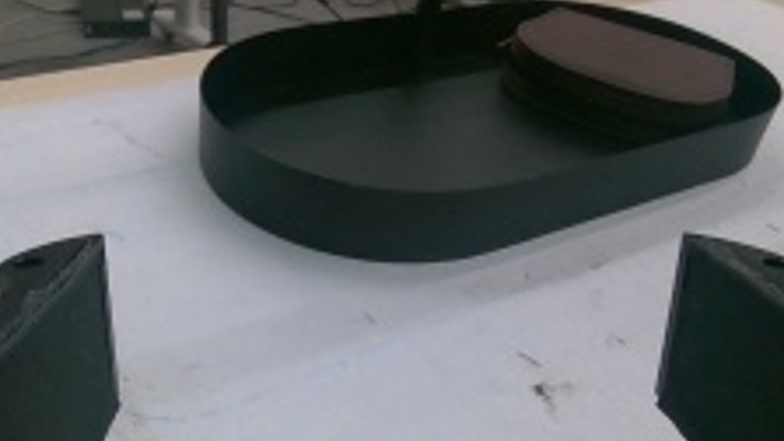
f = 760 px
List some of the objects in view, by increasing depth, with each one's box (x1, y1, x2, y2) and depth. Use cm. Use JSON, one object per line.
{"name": "black oval tray", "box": [200, 0, 780, 262], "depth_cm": 34.2}
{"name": "dark brown pouch", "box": [504, 10, 735, 144], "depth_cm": 35.8}

